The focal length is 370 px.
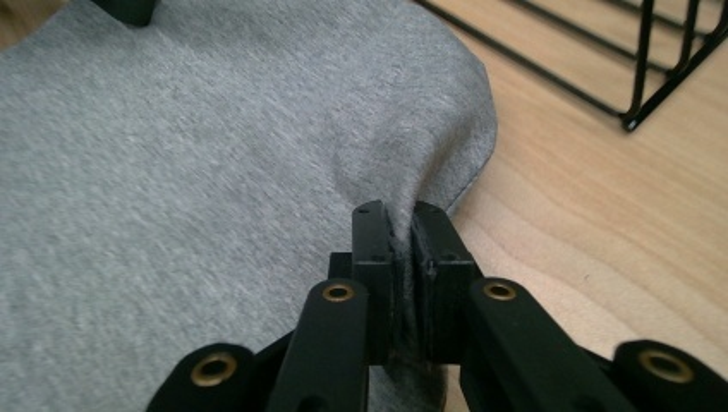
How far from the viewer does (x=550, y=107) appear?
0.504ft

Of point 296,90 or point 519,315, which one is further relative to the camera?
point 296,90

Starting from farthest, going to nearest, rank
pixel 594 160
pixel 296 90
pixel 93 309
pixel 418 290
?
pixel 296 90
pixel 594 160
pixel 93 309
pixel 418 290

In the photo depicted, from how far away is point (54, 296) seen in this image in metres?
0.119

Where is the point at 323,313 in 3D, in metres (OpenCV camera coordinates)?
(-0.007, 0.019, 0.065)

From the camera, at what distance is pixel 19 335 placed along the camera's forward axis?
10.8 centimetres

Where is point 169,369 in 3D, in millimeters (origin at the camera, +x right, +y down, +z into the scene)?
(-51, 43, 98)

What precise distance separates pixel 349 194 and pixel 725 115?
15.0 centimetres

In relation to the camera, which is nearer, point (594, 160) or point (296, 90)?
point (594, 160)

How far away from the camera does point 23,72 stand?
0.585 feet

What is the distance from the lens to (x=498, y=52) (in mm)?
171

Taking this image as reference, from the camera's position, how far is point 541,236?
5.05 inches

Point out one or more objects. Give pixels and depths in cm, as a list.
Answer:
- cloth [215,155]: 14.8 cm

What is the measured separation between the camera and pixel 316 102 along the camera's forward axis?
159 mm

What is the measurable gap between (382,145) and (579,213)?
75 millimetres

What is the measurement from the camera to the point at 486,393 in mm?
67

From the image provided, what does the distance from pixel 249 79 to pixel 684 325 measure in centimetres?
18.5
